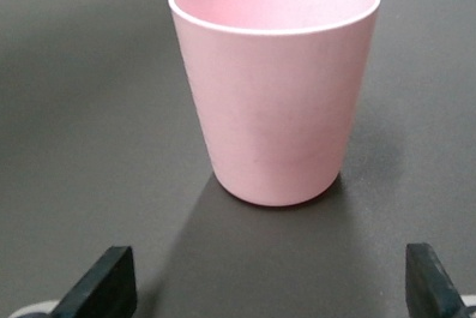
What vertical jog, in the end effector's frame, puts the fingertips in line with the cup located at (276, 83)? Round it. Answer in a sentence. In the tool frame, the up-or-down offset from the tool line to the cup located at (276, 83) is 7 centimetres up.
From this vantage point, how far off is the cup located at (276, 83)? Round it. Answer in a sentence. Looking through the camera, the cup located at (276, 83) is about 15 centimetres away.
